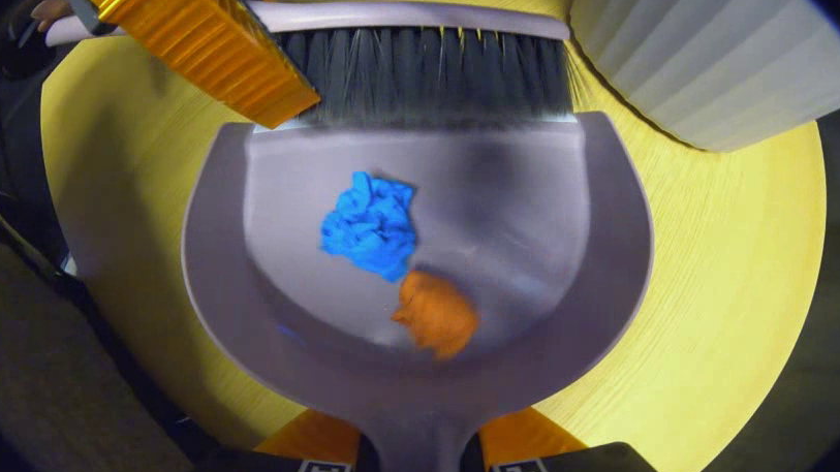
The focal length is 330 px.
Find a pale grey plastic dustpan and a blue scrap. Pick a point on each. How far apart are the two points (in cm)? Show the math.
Pale grey plastic dustpan: at (527, 205), depth: about 16.0 cm
Blue scrap: at (358, 243), depth: about 15.2 cm
Difference across the image: about 8.6 cm
Depth difference = 16.0 - 15.2 = 0.8 cm
Total distance = sqrt(difference across the image^2 + depth difference^2) = sqrt(8.6^2 + 0.8^2) = 8.6 cm
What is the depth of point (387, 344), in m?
0.150
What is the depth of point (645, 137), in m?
0.192
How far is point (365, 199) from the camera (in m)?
0.155
